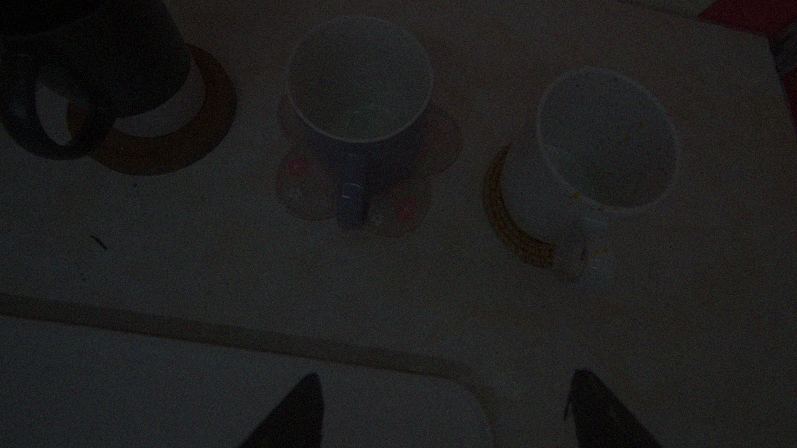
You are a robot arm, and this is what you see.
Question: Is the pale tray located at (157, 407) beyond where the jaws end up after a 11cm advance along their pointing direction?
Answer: No.

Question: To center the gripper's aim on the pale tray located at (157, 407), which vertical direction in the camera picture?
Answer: Go down to aim at the pale tray located at (157, 407).

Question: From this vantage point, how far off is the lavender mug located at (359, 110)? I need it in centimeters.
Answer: The lavender mug located at (359, 110) sits about 29.5cm away.

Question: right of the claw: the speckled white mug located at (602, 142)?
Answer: Yes.

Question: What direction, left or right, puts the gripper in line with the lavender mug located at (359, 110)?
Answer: Left, judging by the image.

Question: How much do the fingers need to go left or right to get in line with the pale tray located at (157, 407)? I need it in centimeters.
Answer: Roughly 17.1cm left for the pale tray located at (157, 407).

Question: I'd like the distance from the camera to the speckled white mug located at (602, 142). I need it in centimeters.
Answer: The speckled white mug located at (602, 142) sits about 26.8cm away.

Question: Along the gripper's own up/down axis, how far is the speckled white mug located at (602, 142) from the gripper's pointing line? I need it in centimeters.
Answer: 0.2cm up in the wrist view.

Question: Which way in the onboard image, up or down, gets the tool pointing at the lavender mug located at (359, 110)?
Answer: Should be up.

